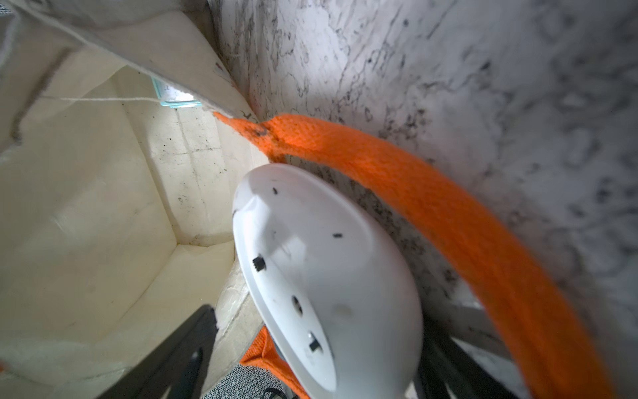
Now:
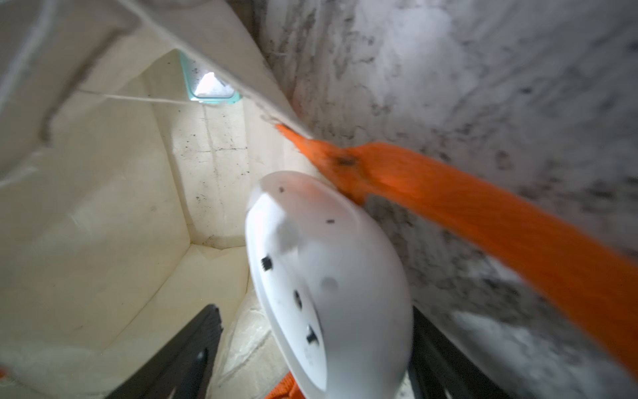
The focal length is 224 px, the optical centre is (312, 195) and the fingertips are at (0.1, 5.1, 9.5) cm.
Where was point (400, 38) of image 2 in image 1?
[304, 32]
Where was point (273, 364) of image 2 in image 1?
[246, 329]
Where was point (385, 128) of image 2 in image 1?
[308, 106]
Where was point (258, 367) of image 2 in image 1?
[234, 335]
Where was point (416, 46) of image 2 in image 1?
[314, 37]
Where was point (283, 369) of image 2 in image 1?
[254, 333]
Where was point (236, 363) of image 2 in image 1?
[218, 337]
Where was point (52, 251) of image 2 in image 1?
[39, 256]
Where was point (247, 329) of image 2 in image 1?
[225, 305]
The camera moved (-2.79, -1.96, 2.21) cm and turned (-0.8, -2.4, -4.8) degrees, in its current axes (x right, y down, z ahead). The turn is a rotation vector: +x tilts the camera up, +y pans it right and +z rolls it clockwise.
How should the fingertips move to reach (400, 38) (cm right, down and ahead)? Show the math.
In image 1: (304, 32)
Lens distortion: small
Without the rotation = (304, 32) rotated by (0.8, 2.4, 4.8) degrees = (327, 27)
Shift in x = 327 - 400 = -73 px
Pixels from centre = 327 - 312 = 15 px
Depth = (focal length · move right - pixels from centre · move ahead) / shift = (224 · (-2.79) - 15 · 2.21) / (-73) = (-624.96 - 33.15) / (-73) = -658.11 / (-73) = 9.0 cm
Right of the camera ≈ 3.6 cm
Down from the camera ≈ -5.9 cm
From the fingertips = (right, down, depth) - fingertips = (3.6, -5.9, 9.0) - (0.1, 5.1, 9.5) = (3.5, -11.0, -0.5) cm
Is that point where the fingertips would close? no
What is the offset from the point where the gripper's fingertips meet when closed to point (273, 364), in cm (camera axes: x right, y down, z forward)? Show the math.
In image 1: (246, 329)
Lens distortion: small
Without the rotation = (246, 329) rotated by (0.8, 2.4, 4.8) degrees = (246, 318)
Shift in y = 318 - 364 = -46 px
Pixels from centre = 318 - 195 = 123 px
Depth = (focal length · move down - pixels from centre · move ahead) / shift = (224 · (-1.96) - 123 · 2.21) / (-46) = (-439.04 - 271.83) / (-46) = -710.87 / (-46) = 15.5 cm
Right of the camera ≈ -2.7 cm
Down from the camera ≈ 10.9 cm
From the fingertips = (right, down, depth) - fingertips = (-2.7, 10.9, 15.5) - (0.1, 5.1, 9.5) = (-2.8, 5.8, 6.0) cm
Is that point where the fingertips would close? no
